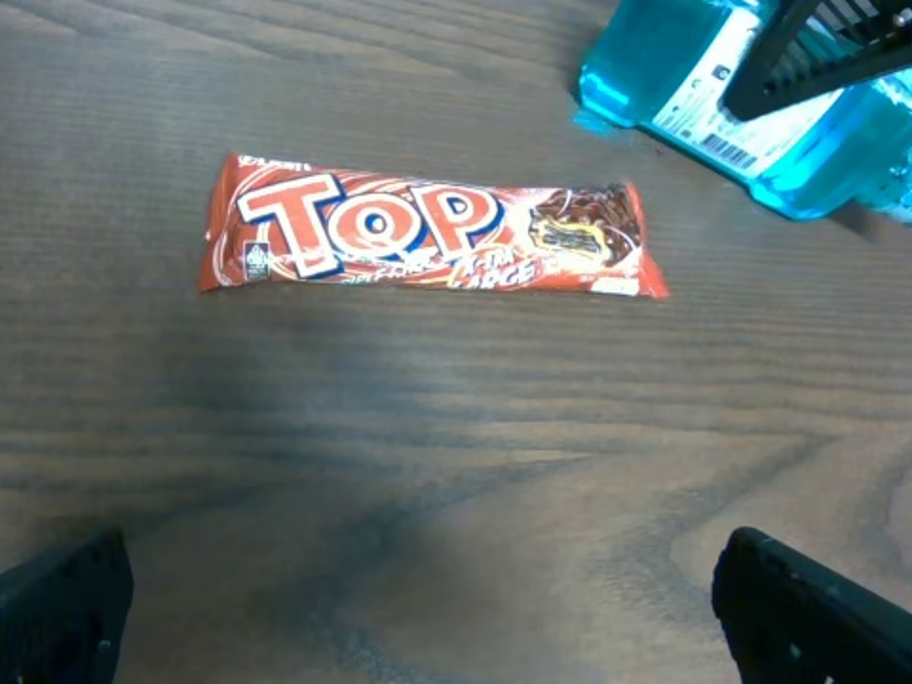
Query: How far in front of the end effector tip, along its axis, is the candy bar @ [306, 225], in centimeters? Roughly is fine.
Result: 13 centimeters
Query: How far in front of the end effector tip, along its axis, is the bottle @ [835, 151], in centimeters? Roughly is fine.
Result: 21 centimeters
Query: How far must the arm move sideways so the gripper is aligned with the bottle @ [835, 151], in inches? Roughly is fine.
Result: right by 7 inches
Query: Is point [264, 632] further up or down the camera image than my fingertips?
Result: down
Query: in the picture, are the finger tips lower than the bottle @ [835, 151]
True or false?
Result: true
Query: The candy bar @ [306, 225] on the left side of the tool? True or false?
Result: true
